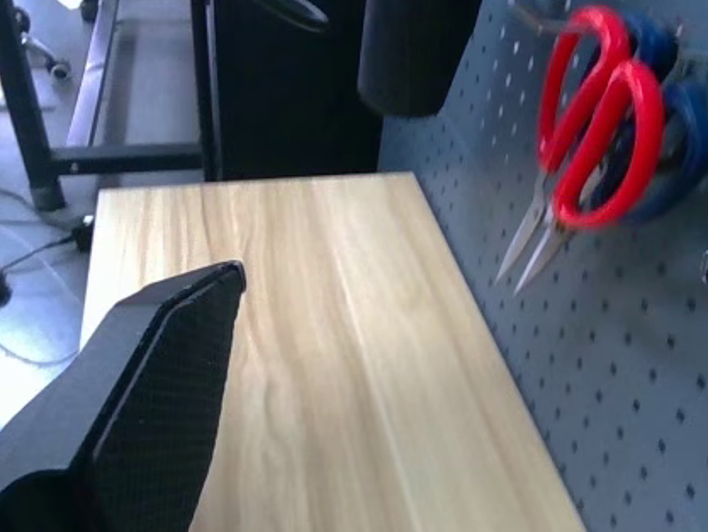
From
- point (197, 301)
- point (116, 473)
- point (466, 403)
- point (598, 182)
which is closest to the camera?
point (116, 473)

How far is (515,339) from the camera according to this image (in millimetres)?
464

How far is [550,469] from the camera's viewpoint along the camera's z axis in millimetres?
418

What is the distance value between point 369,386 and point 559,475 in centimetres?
13.4

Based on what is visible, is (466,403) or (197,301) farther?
(466,403)

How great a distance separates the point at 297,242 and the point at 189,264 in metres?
0.089

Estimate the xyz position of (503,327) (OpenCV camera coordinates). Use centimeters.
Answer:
(10.9, 4.4, 48.3)

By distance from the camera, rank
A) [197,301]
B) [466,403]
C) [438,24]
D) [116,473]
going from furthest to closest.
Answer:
[466,403] > [438,24] > [197,301] > [116,473]

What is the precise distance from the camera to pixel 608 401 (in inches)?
13.87

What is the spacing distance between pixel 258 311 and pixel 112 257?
12.8cm

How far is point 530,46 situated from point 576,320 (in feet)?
0.547

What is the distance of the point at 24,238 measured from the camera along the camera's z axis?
5.072 ft

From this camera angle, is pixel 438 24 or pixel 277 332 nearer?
pixel 438 24

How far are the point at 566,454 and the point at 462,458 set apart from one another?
2.50 inches

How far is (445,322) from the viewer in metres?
0.507

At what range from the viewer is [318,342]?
1.594 ft

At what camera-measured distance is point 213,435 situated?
0.094m

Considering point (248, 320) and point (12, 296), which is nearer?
point (248, 320)

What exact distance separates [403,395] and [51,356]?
103.6 centimetres

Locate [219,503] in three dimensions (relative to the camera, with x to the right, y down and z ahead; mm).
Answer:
(-74, 133, 393)

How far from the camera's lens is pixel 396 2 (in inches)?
14.52

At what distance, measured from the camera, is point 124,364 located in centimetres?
7.4

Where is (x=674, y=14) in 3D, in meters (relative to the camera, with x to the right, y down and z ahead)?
(0.135, -0.106, 0.263)
